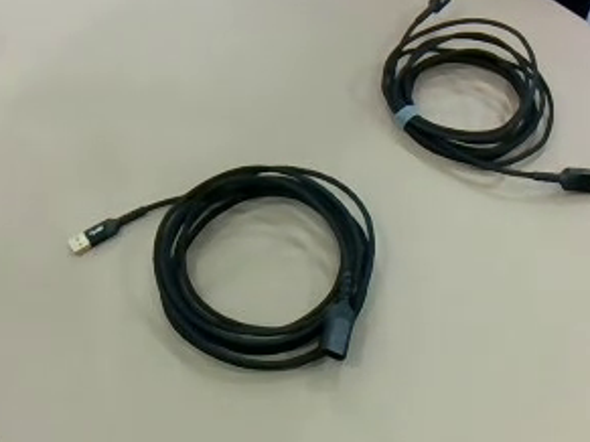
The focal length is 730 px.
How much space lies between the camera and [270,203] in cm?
51.5

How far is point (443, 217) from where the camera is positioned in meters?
0.51

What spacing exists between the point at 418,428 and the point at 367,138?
224 mm

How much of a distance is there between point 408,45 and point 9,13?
373 mm

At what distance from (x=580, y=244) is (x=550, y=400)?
0.400 ft

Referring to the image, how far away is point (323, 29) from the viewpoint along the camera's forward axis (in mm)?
615

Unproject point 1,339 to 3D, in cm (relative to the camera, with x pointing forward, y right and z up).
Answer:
(46.2, -19.8, -7.6)

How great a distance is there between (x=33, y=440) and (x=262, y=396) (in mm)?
147

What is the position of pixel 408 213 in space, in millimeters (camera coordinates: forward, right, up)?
(507, 79, 6)

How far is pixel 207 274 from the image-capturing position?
19.06 inches

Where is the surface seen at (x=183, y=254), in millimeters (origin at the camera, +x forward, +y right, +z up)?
(480, -73, -21)

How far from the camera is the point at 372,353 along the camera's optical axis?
45.0cm

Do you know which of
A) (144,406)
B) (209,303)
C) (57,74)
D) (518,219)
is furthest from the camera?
(57,74)

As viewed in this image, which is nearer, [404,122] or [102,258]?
[102,258]

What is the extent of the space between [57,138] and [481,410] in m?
0.37

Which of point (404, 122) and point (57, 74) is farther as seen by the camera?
point (57, 74)

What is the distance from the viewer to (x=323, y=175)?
1.686 feet

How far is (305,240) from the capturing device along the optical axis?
49.7 centimetres

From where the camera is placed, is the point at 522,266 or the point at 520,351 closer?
the point at 520,351

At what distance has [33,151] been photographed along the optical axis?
0.55 metres

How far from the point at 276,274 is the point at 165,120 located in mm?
164

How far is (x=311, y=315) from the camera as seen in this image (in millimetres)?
450

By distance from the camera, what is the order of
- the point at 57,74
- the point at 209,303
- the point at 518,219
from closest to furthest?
the point at 209,303
the point at 518,219
the point at 57,74
